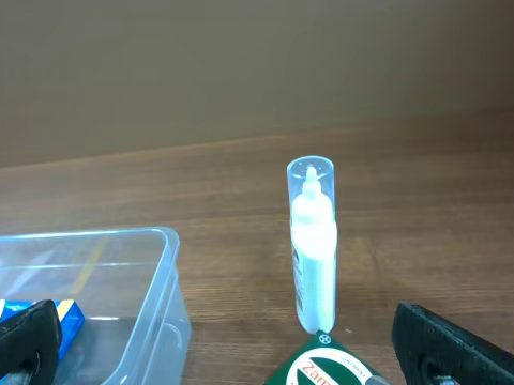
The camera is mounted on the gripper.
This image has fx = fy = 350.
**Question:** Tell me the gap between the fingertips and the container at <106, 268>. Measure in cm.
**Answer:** Approximately 23.1 cm.

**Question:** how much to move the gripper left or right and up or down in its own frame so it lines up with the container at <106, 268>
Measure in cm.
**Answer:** 11.1 cm left, 11.2 cm down.

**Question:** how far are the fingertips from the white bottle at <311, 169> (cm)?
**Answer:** Approximately 13.5 cm.

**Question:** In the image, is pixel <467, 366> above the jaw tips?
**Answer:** No.

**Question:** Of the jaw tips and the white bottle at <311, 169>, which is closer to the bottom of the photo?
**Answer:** The jaw tips.

